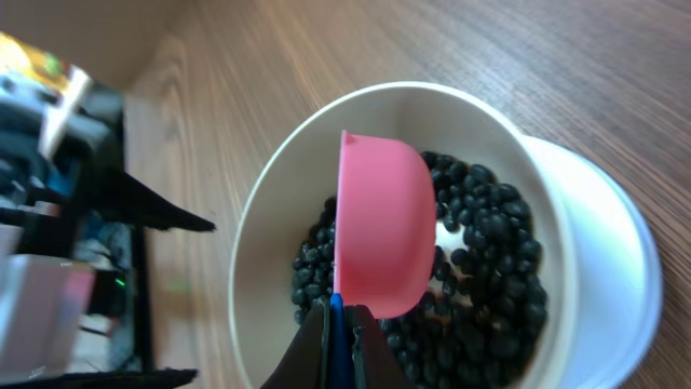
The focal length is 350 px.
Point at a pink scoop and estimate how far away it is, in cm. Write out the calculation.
Pixel: (384, 214)
Edge pixels: (379, 318), (391, 140)
Span in pixels = sqrt((391 - 379)^2 + (318 - 140)^2) = 178 px
True span ≈ 6.3 cm
Depth = focal length * true span / span in pixels = 350 * 6.3 / 178 = 12.4 cm
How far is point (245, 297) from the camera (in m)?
0.184
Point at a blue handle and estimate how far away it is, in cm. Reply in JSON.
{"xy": [339, 358], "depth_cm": 7.7}
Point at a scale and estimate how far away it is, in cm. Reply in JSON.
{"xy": [620, 297], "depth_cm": 14.2}
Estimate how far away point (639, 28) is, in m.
0.196
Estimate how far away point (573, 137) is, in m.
0.202
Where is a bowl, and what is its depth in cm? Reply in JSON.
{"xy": [423, 113], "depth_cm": 17.7}
